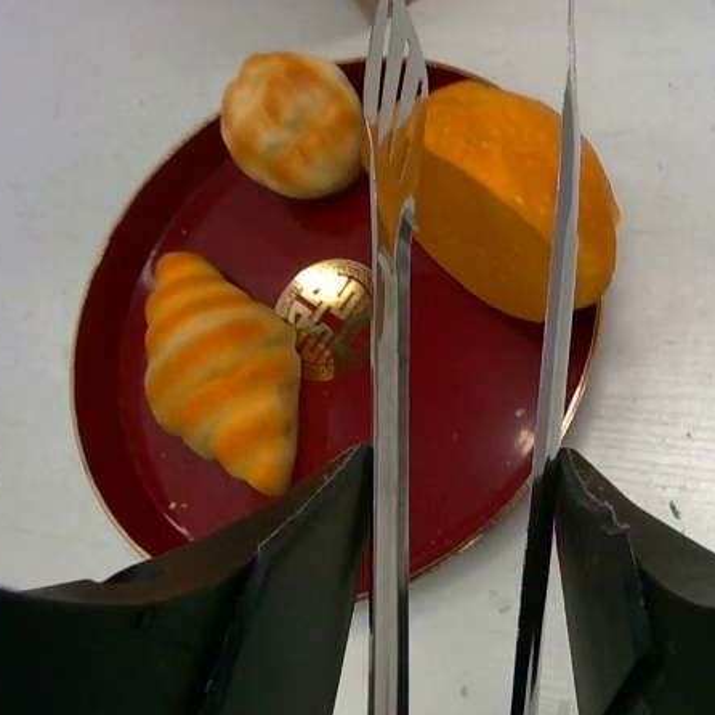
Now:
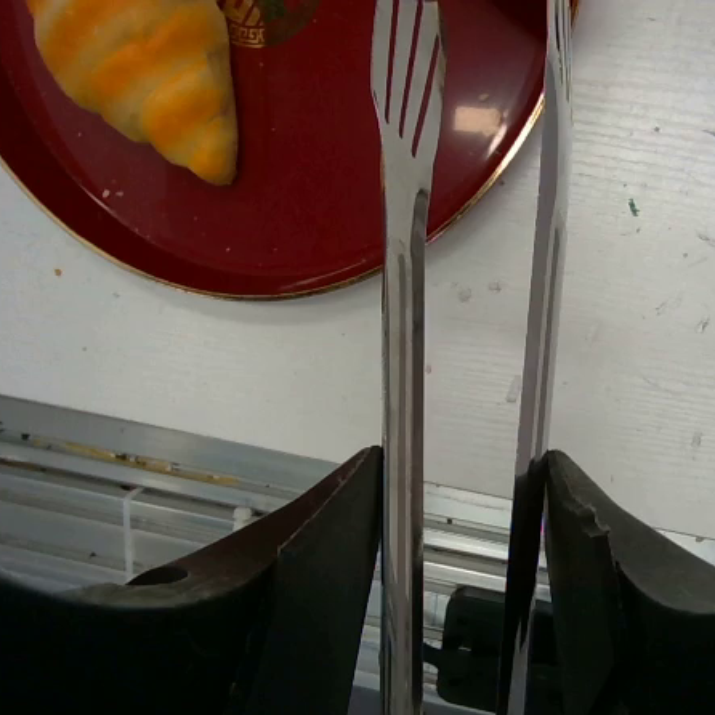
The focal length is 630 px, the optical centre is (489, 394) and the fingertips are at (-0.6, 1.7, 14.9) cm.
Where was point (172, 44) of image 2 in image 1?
[250, 378]
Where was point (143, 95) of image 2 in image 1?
[218, 419]
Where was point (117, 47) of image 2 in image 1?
[204, 382]
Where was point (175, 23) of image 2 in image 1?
[255, 362]
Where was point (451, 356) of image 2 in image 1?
[490, 677]
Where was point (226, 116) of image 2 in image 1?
[288, 436]
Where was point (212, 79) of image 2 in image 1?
[280, 405]
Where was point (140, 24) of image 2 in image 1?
[226, 364]
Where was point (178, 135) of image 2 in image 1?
[242, 452]
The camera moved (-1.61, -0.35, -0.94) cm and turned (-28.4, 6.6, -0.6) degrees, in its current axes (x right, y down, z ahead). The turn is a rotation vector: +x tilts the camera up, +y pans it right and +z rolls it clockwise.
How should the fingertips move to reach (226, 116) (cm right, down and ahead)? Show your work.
Match in image 1: (288, 436)
Lens distortion: small
With the camera's turn undone = (288, 436) rotated by (28.4, -6.6, 0.6) degrees = (179, 96)
Parallax in x = 179 − 226 = -47 px
Pixels from centre = 179 − 489 = -310 px
Depth = (focal length × move right − pixels from centre × move ahead) ÷ parallax = (630 × (-1.61) − (-310) × (-0.94)) ÷ (-47) = (-1014.3 − 291.4) ÷ (-47) = -1305.7 ÷ (-47) = 27.8 cm
Right of the camera ≈ -11.7 cm
Down from the camera ≈ -12.4 cm
Offset = (right, down, depth) − fingertips = (-11.7, -12.4, 27.8) − (-0.6, 1.7, 14.9) = (-11.1, -14.1, 12.9) cm
Is that point where the fingertips would close? no
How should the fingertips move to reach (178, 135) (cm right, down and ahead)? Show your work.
Match in image 1: (242, 452)
Lens distortion: small
With the camera's turn undone = (242, 452) rotated by (28.4, -6.6, 0.6) degrees = (128, 115)
Parallax in x = 128 − 178 = -50 px
Pixels from centre = 128 − 489 = -361 px
Depth = (focal length × move right − pixels from centre × move ahead) ÷ parallax = (630 × (-1.61) − (-361) × (-0.94)) ÷ (-50) = (-1014.3 − 339.34) ÷ (-50) = -1353.64 ÷ (-50) = 27.1 cm
Right of the camera ≈ -13.6 cm
Down from the camera ≈ -11.2 cm
Offset = (right, down, depth) − fingertips = (-13.6, -11.2, 27.1) − (-0.6, 1.7, 14.9) = (-13.0, -12.9, 12.2) cm
Is that point where the fingertips would close? no
